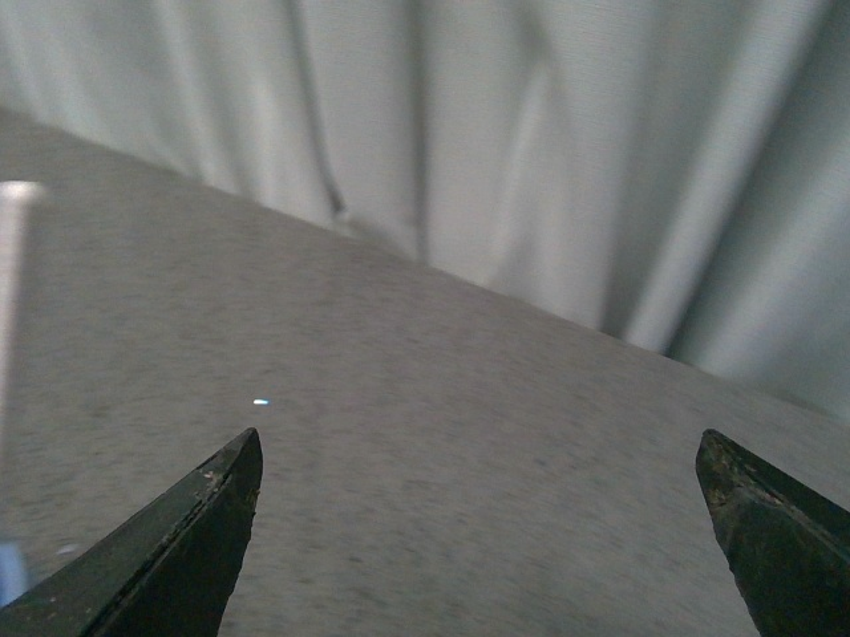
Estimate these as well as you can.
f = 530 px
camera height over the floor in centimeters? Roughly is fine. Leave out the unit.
28

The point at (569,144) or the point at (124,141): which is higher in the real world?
point at (569,144)

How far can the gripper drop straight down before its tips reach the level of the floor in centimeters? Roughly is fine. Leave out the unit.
20

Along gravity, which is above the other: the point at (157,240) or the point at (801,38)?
point at (801,38)

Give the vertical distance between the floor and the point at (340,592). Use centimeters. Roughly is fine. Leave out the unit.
0

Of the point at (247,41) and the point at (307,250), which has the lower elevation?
point at (307,250)

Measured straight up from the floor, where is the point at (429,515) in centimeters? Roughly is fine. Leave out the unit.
0

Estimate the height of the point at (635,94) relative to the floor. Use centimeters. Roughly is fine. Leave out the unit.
20

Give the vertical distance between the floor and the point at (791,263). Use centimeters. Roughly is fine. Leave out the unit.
11

